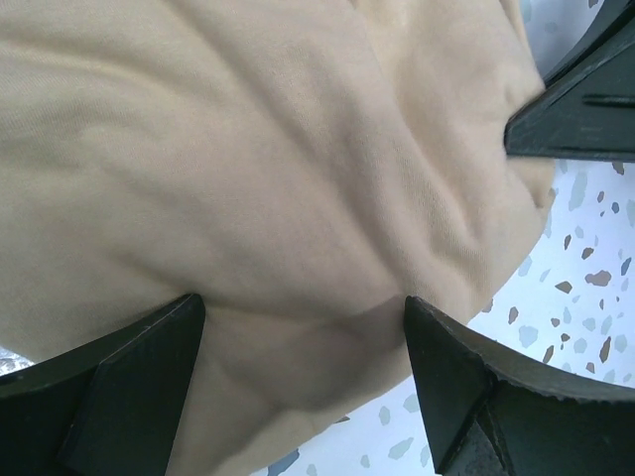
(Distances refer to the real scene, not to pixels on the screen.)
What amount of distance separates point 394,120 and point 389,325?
8.6cm

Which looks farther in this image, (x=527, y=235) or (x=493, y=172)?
(x=527, y=235)

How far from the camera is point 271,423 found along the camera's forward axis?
158 mm

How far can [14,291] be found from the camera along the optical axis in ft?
0.396

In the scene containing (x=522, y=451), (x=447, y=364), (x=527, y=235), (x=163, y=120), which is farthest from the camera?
(x=527, y=235)

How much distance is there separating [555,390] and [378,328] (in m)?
0.103

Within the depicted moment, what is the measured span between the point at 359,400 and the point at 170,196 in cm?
11.6

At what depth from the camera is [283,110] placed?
142 millimetres

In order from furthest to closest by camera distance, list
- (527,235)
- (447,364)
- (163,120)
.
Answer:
(527,235), (163,120), (447,364)

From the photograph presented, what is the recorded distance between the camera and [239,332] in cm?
14.9

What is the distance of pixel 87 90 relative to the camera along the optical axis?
118 millimetres

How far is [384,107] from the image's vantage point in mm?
156

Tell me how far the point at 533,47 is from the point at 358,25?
0.131 m

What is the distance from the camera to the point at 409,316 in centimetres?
14.1

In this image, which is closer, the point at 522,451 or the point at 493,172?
the point at 522,451

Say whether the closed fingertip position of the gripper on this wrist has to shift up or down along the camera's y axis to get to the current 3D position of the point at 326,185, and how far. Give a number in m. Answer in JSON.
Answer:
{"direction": "up", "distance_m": 0.046}

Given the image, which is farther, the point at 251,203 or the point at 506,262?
the point at 506,262

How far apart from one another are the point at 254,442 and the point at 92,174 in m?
0.118

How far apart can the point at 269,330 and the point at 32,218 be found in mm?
88

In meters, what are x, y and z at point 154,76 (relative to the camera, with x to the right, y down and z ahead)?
(-0.056, -0.054, 0.126)

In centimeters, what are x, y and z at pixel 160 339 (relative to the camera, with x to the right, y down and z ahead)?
(-4.6, 2.8, 10.8)

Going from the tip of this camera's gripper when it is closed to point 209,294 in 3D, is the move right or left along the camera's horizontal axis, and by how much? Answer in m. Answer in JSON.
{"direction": "left", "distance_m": 0.034}

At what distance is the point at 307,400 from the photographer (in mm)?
162

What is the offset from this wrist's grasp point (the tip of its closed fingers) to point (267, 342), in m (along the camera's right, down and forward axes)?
(-0.014, 0.016, 0.005)

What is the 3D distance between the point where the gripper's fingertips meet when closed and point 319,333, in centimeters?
1.9

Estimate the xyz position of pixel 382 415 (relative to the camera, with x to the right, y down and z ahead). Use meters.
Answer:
(0.031, 0.093, 0.206)

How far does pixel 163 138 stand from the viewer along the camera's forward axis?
0.129 metres
